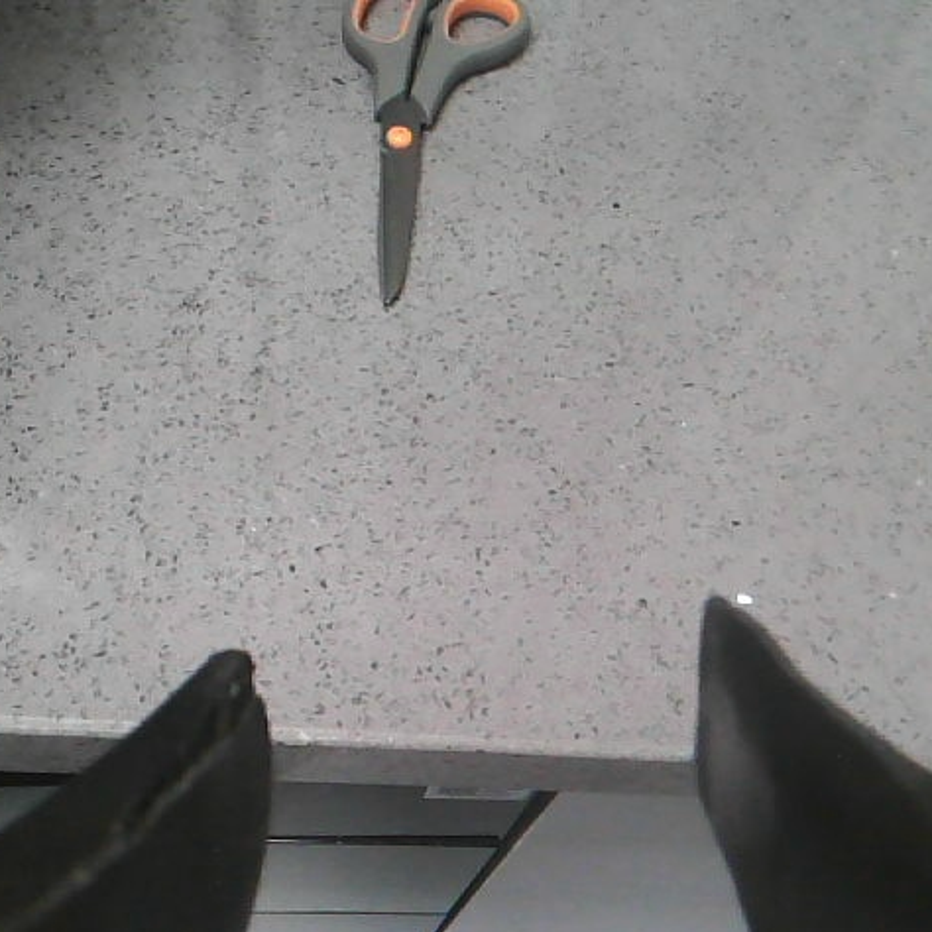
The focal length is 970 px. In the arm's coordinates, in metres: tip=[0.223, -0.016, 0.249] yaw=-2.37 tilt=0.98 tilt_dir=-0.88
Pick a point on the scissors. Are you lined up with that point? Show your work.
Scissors: pixel (417, 67)
Where the gripper would land if it went straight down: (425, 927)
Gap right in the picture ≈ -0.010 m
Gap up in the picture ≈ 0.320 m
Picture right, in the arm's axes = (cos(yaw), sin(yaw)) = (cos(-2.37), sin(-2.37)) = (-0.717, -0.697)
Picture up, in the arm's axes = (-sin(yaw), cos(yaw)) = (0.697, -0.717)
Move = gap right × picture right + gap up × picture up = -0.010 × (-0.717, -0.697) + 0.320 × (0.697, -0.717) = (0.230, -0.222) m
Target = tip + move = (0.223, -0.016) + (0.230, -0.222) = (0.453, -0.238) m
Length of the move = √(0.230² + (-0.222)²) = 0.320 m
Lined up (within 0.02 m)? 0.320 ≥ 0.02, so no
